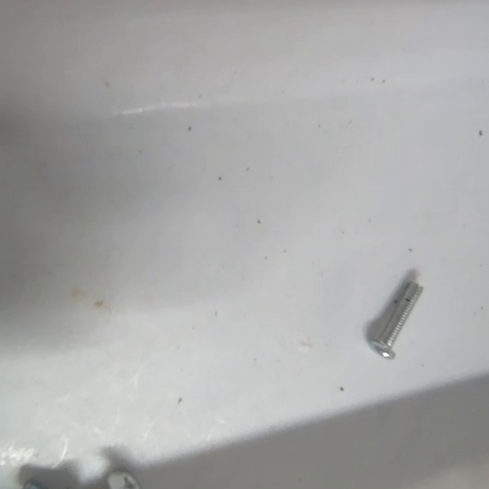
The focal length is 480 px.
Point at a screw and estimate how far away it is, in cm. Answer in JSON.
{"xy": [400, 309], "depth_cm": 13.4}
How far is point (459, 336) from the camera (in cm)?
14.3
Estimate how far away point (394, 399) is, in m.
0.144
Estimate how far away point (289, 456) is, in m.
0.140
